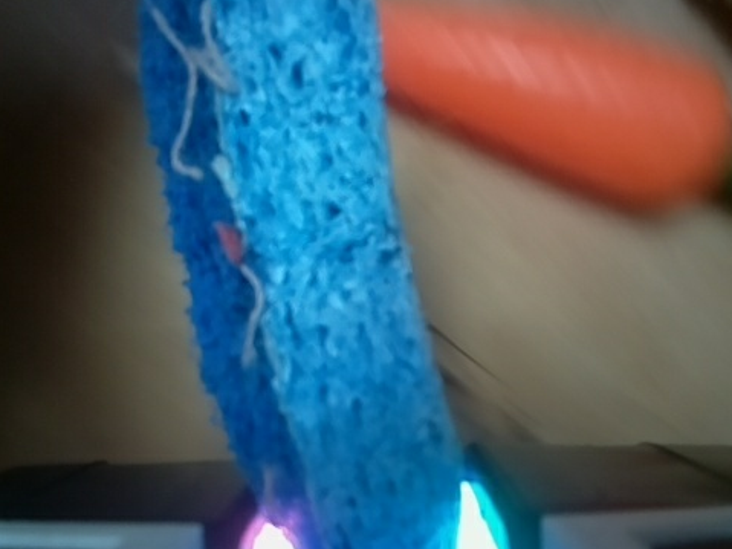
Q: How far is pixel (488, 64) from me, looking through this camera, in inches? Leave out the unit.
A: 4
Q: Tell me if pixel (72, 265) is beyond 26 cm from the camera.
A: Nope.
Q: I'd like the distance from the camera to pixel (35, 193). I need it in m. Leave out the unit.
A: 0.12
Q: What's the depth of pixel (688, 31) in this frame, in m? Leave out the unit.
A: 0.12
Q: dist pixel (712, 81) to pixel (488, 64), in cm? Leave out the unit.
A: 5
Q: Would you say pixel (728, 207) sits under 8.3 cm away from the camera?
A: Nope.
